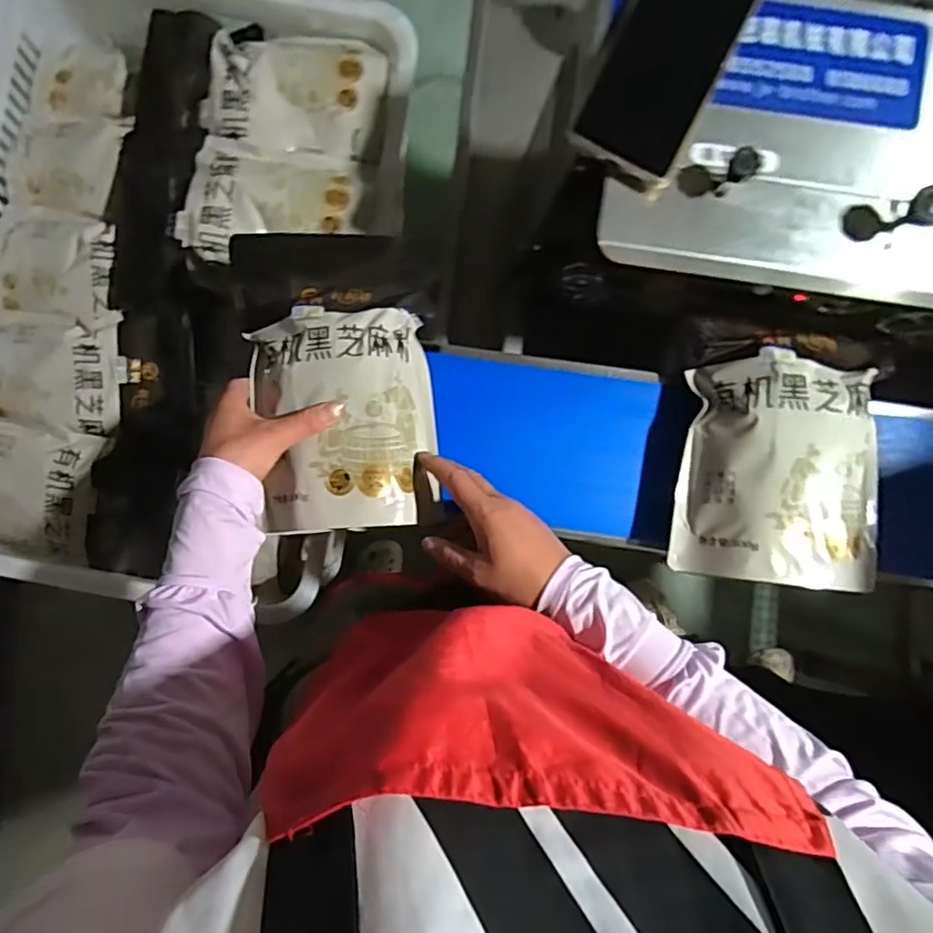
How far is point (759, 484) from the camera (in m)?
0.459
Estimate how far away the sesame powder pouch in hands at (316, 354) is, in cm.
49.4
